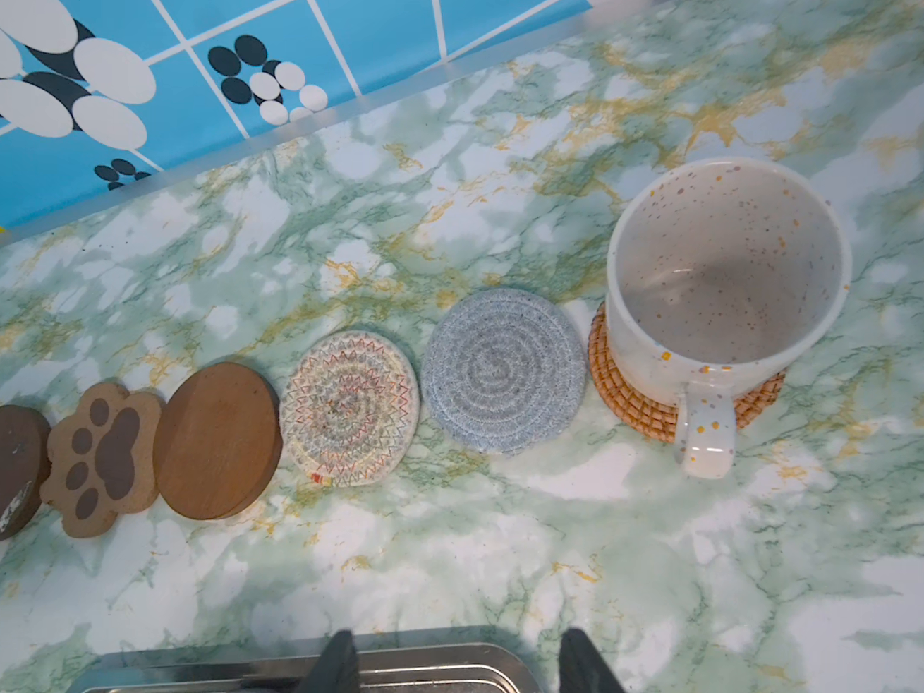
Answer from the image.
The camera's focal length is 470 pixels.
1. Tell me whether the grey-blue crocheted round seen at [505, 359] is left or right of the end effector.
right
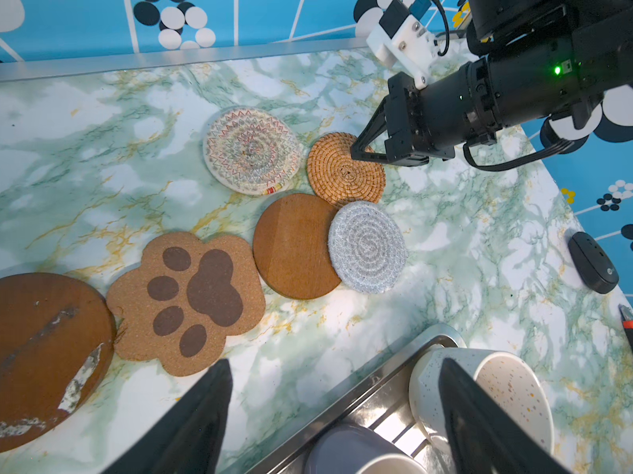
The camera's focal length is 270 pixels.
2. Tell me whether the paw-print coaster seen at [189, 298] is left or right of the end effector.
left
